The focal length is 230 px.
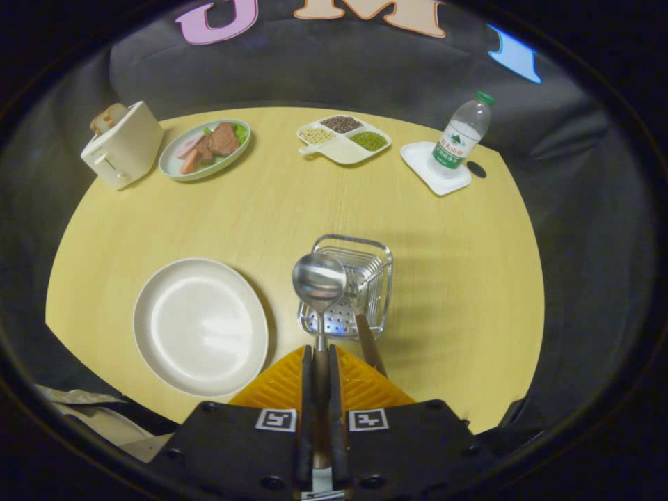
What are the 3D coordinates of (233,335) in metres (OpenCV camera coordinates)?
(-0.130, 0.127, 0.257)

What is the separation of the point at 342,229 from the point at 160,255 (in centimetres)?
31.0

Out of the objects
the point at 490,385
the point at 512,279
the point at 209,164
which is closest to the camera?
the point at 490,385

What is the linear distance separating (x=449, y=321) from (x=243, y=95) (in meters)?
0.831

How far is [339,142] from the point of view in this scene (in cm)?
40.3

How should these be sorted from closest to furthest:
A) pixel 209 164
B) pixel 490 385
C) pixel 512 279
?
pixel 490 385
pixel 512 279
pixel 209 164

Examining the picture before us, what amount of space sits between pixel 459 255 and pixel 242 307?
0.340m

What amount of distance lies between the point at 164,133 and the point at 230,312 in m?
0.665

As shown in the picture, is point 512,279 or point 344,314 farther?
point 512,279

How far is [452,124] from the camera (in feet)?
0.901

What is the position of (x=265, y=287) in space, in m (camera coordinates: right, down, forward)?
(-0.093, 0.057, 0.298)

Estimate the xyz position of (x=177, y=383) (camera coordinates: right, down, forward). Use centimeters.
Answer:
(-21.9, 21.2, 20.8)

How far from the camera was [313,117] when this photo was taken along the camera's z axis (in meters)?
0.472

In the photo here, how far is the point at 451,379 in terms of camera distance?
0.253 meters

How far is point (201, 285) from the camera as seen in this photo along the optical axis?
0.917 ft

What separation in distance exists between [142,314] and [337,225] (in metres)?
0.343

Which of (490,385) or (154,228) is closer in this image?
(490,385)

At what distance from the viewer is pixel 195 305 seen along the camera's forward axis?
0.882 ft

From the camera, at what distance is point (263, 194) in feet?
1.181

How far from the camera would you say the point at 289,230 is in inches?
13.19

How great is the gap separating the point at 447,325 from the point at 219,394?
334 mm

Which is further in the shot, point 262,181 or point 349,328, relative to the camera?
point 262,181

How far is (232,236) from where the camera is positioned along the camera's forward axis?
0.327 meters
